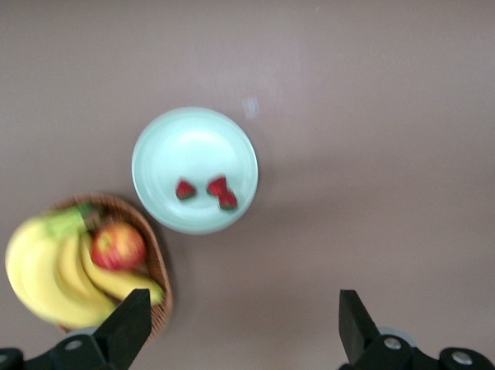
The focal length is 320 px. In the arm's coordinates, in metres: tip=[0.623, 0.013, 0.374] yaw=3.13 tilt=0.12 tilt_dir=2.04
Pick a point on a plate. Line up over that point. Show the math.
Plate: at (185, 143)
Spot straight below the gripper: (247, 171)
Error right in the picture ≈ -0.099 m
Error up in the picture ≈ 0.049 m
Picture right, in the arm's axes = (cos(yaw), sin(yaw)) = (cos(3.13), sin(3.13)) = (-1.000, 0.012)
Picture up, in the arm's axes = (-sin(yaw), cos(yaw)) = (-0.012, -1.000)
Move = error right × picture right + error up × picture up = -0.099 × (-1.000, 0.012) + 0.049 × (-0.012, -1.000) = (0.098, -0.050) m
Goal = tip + move = (0.623, 0.013) + (0.098, -0.050) = (0.721, -0.037) m
Length of the move = √(0.098² + (-0.050)²) = 0.110 m
Lined up already (within 0.02 m)? 0.110 ≥ 0.02, so no
